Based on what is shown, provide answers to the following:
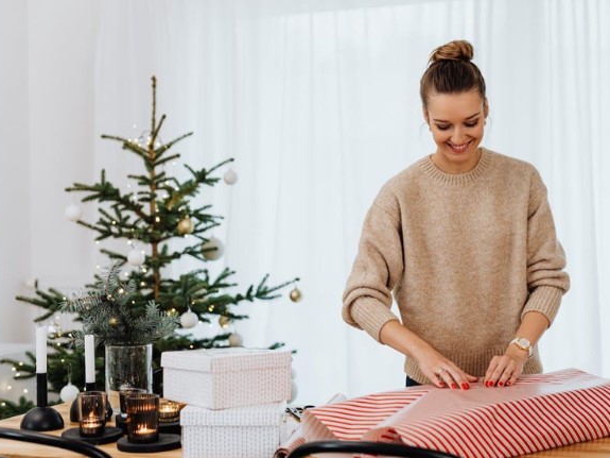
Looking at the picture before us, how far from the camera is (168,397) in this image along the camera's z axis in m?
1.68

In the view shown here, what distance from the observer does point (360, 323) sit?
1836 mm

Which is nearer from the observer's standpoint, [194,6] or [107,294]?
[107,294]

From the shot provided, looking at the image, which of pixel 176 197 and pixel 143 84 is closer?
pixel 176 197

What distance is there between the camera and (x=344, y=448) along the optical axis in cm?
116

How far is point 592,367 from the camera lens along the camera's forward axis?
3.51m

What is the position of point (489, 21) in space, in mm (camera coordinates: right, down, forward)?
(751, -841, 3681)

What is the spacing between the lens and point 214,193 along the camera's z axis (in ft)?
13.2

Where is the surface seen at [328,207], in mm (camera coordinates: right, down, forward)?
(100, -91, 3892)

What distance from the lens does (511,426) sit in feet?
4.41

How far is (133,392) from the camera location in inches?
68.8

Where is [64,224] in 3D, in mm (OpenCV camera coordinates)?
(-1134, -20, 4280)

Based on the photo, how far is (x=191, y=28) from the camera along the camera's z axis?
411 cm

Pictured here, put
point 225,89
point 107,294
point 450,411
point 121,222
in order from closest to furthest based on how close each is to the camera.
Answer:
point 450,411
point 107,294
point 121,222
point 225,89

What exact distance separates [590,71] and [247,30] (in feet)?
4.83

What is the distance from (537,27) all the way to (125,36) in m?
1.84

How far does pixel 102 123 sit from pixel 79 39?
1.41 feet

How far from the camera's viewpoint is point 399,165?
3.81m

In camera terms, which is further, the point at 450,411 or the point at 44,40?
the point at 44,40

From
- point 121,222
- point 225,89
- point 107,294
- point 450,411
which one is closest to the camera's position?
point 450,411

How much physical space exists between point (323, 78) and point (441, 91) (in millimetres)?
2147

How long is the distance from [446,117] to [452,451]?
76 cm

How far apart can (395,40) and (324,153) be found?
1.84 feet
